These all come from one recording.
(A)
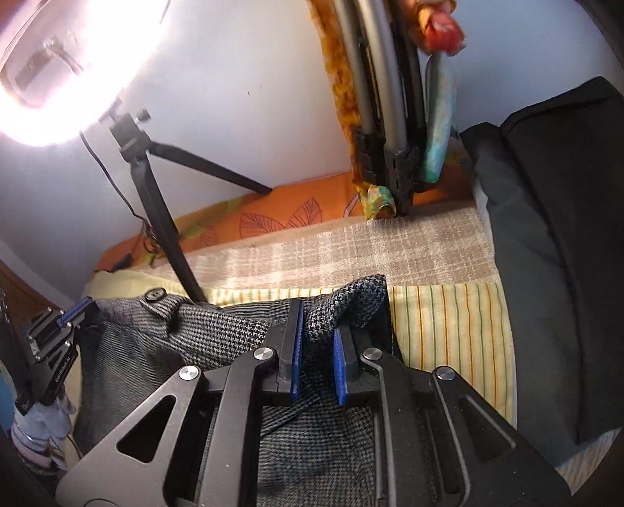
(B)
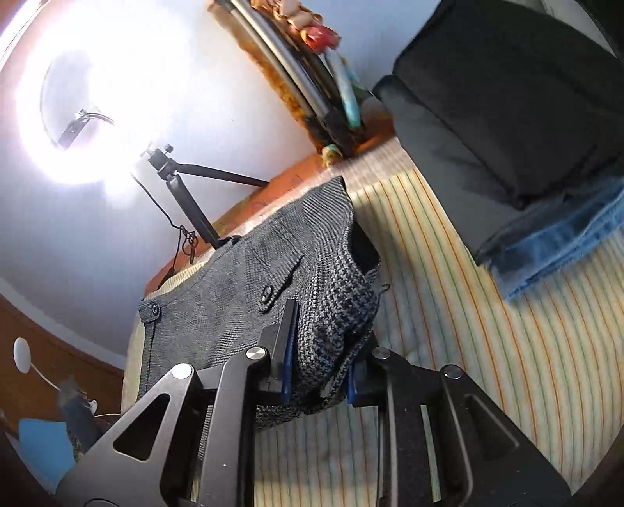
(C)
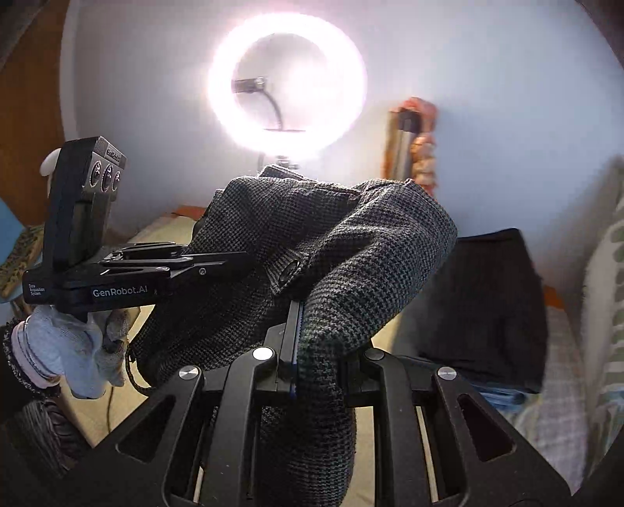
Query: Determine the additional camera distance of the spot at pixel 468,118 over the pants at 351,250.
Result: 8.1 in
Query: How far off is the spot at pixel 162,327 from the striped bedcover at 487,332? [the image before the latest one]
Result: 15.1 in
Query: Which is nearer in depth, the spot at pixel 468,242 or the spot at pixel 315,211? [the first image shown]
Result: the spot at pixel 468,242
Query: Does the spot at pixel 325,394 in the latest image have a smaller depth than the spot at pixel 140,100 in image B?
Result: yes
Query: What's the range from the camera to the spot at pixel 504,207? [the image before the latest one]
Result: 4.0 in
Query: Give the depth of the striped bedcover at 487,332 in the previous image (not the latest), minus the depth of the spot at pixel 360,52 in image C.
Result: -7.8 in
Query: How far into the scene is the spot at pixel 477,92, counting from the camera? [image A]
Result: 6.5 in
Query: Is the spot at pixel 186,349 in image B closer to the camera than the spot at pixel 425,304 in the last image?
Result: yes
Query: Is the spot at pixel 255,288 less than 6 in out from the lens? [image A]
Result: no
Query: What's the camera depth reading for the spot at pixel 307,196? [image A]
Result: 9.9 in
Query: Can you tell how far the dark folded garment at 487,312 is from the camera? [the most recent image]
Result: 9.8 in
